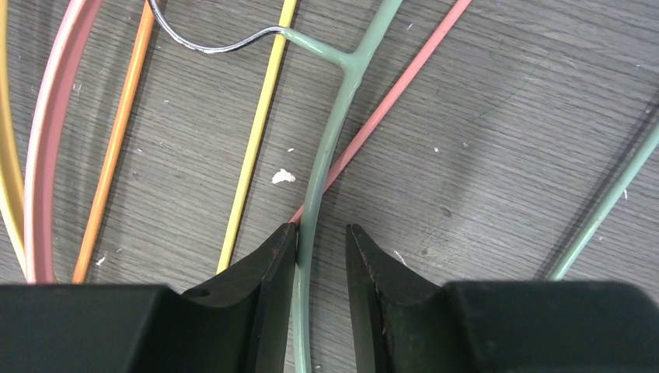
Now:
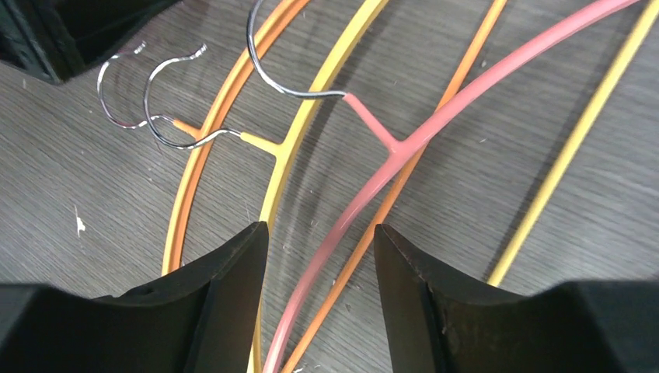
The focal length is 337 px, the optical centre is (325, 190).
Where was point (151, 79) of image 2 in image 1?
out of view
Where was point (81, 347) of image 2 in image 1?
on the gripper
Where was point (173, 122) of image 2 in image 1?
out of view
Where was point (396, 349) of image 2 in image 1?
on the gripper
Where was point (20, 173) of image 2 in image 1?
out of view
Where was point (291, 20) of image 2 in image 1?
out of view
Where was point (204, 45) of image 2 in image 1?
out of view
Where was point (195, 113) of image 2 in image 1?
out of view
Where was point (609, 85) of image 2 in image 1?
out of view
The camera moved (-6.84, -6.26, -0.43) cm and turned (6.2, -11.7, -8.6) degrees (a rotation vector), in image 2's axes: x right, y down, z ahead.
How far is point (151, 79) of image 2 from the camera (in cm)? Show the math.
Match in image 1: out of view, so can't triangulate
Depth ≈ 21.9 cm
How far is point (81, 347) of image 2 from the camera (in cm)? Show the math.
Match in image 1: it moves with the camera, so can't triangulate
Depth ≈ 4.2 cm
